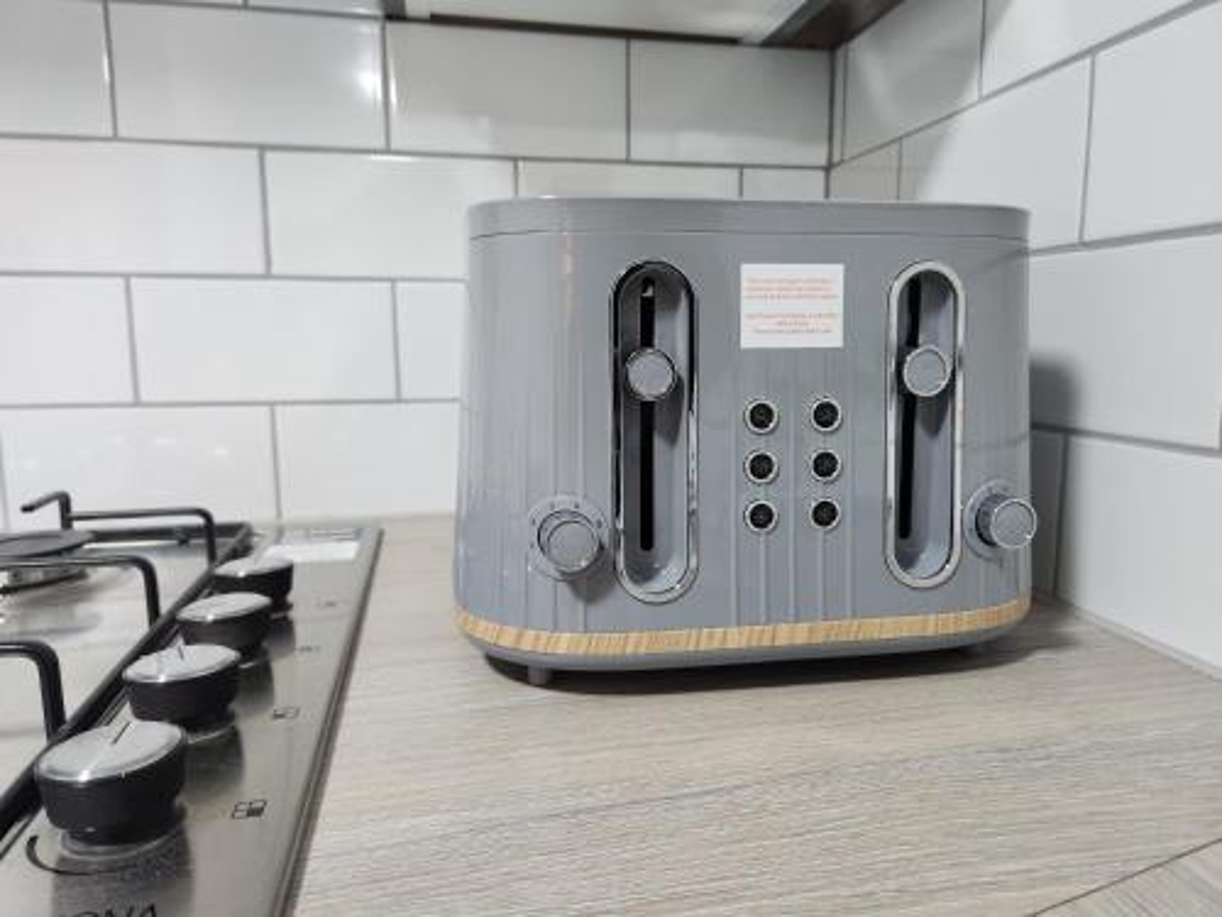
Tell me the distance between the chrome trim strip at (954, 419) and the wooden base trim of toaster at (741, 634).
About 0.152 m.
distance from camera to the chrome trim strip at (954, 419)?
About 0.609 m.
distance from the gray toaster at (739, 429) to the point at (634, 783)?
About 0.176 m.
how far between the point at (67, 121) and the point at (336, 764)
About 0.580 m.
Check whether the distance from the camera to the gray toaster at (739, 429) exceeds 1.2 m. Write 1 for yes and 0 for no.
0
